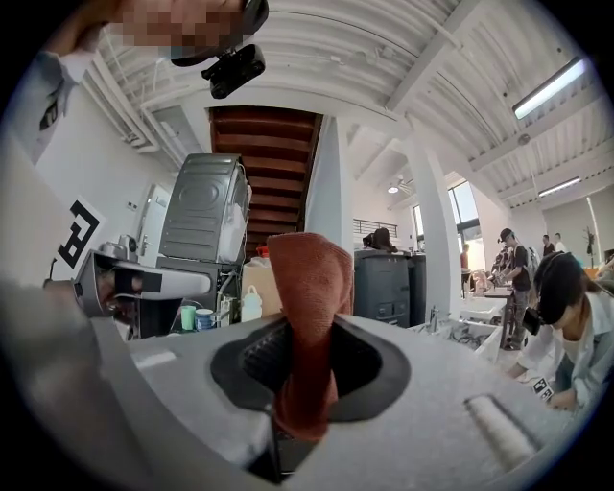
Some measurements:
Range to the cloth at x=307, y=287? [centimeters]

~8 centimeters.

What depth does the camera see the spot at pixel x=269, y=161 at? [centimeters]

~173 centimeters.

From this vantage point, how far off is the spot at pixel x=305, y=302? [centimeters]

~8 centimeters.

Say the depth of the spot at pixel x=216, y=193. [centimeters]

~89 centimeters.

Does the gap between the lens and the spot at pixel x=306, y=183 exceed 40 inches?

Yes.

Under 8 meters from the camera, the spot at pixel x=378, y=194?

Yes.

